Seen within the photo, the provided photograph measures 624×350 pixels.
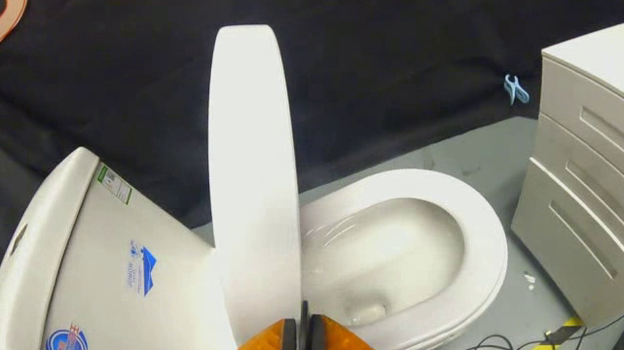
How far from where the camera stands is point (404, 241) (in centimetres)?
60.9

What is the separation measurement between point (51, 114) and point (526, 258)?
1.569m

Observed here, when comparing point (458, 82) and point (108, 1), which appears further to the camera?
point (458, 82)

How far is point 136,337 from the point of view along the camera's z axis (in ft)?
0.996

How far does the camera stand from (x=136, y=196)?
0.490 m

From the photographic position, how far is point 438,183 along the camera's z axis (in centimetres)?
53.9

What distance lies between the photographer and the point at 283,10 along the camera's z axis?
0.759 meters

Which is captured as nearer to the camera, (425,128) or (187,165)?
(187,165)

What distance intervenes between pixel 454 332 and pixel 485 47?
109.9cm

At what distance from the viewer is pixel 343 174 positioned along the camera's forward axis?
1.224m

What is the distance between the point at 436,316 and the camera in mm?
362

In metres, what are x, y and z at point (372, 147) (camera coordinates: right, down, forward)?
(0.226, -0.121, 1.176)

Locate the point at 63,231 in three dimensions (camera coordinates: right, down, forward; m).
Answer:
(-0.300, 0.073, 0.295)

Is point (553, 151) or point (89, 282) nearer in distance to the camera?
point (89, 282)

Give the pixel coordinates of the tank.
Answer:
[97, 282]

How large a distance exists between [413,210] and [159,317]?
18.75 inches

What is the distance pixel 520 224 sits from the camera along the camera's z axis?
0.734 metres

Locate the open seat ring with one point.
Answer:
(438, 262)

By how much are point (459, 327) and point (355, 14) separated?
2.952ft
